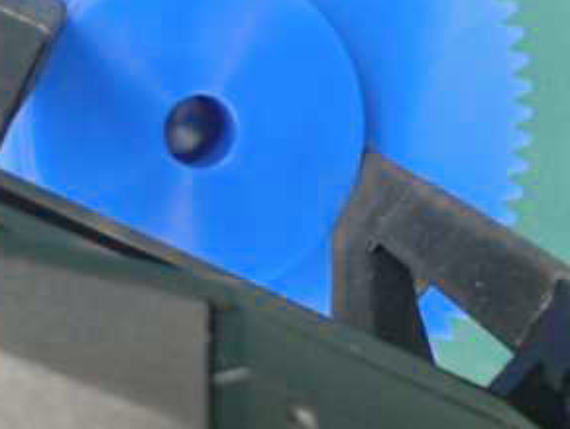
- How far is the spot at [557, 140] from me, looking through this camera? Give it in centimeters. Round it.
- 27 centimeters.
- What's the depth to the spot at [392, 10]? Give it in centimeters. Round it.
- 17 centimeters.
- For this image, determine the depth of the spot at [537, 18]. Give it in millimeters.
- 266 millimeters.
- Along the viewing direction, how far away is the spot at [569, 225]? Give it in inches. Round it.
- 11 inches.
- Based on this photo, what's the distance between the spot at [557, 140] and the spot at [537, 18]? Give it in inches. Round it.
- 1 inch.
